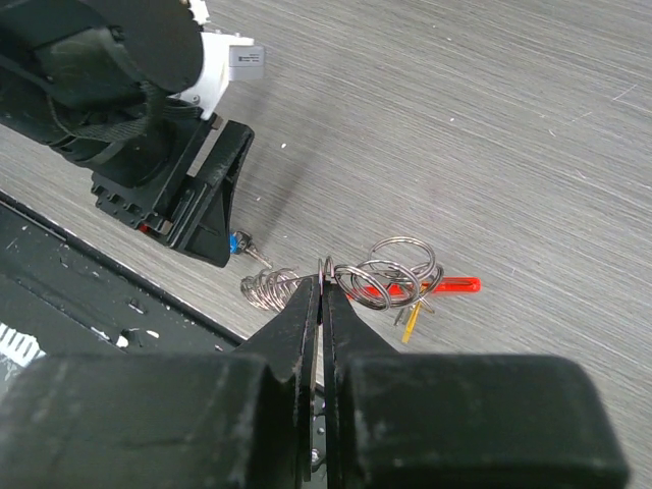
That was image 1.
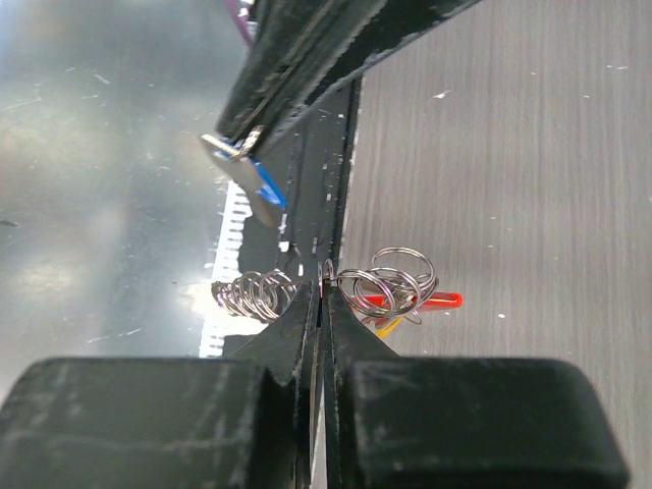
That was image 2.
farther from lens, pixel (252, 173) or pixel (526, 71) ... pixel (526, 71)
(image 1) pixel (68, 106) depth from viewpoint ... 7.2 in
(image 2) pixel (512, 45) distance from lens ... 20.3 in
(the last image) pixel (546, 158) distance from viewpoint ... 19.2 in
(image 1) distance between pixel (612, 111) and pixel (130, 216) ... 17.2 in
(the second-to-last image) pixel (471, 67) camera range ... 16.0 in
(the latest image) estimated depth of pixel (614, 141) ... 19.4 in
